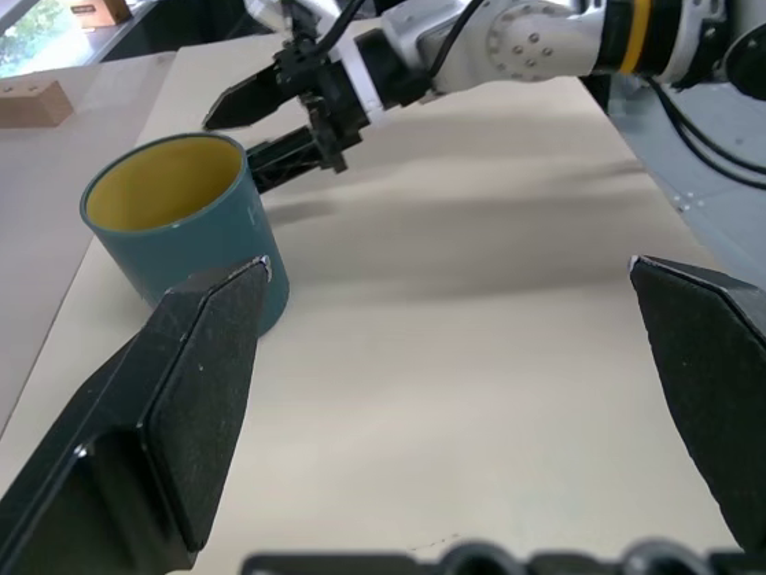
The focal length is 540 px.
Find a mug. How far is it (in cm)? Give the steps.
Pixel: (187, 231)
Opposite edges: (119, 268), (267, 217)
Apparent size = sqrt((267 - 119)**2 + (268 - 217)**2) = 157 px
Physical size ~ 8.0 cm
Distance = focal length * physical size / apparent size = 540 * 8.0 / 157 = 27.5 cm
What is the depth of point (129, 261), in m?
0.27
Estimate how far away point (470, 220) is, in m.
0.36
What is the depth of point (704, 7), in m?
0.29
